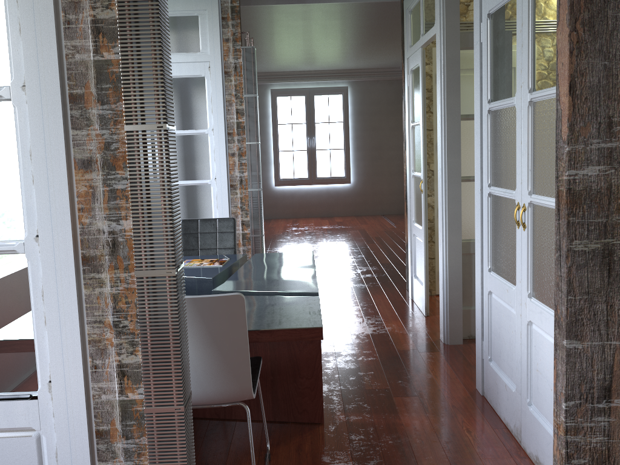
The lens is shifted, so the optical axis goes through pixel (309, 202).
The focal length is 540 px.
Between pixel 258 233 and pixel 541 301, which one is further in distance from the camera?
pixel 258 233

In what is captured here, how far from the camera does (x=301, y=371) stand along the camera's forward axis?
2.75 metres

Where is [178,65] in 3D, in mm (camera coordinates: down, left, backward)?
(-1151, 1108, -4510)

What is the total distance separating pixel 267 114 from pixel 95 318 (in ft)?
32.1

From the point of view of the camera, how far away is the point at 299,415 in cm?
278

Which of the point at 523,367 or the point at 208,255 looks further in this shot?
the point at 208,255

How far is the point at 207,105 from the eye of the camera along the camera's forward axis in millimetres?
4553

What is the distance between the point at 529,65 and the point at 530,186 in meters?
0.51

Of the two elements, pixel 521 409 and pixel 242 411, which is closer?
pixel 521 409

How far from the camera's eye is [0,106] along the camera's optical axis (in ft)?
4.89

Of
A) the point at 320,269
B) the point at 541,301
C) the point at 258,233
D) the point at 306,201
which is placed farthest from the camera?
the point at 306,201

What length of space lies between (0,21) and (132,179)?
562 mm

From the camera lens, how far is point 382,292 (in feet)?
17.1

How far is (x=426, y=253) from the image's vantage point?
4400 mm

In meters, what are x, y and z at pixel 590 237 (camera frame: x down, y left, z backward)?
(0.09, -0.74, -1.42)

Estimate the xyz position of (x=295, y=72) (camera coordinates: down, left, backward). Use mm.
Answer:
(-2620, 300, -10840)

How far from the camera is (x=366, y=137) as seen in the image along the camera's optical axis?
36.5ft

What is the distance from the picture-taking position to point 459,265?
3.74 m

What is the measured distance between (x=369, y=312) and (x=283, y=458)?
2.24 metres

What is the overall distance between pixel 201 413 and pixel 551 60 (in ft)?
7.85

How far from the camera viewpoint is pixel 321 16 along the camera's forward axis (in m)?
6.42

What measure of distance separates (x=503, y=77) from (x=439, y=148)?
1178 millimetres

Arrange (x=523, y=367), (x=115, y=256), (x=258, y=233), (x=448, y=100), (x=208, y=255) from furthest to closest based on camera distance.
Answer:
(x=258, y=233)
(x=208, y=255)
(x=448, y=100)
(x=523, y=367)
(x=115, y=256)
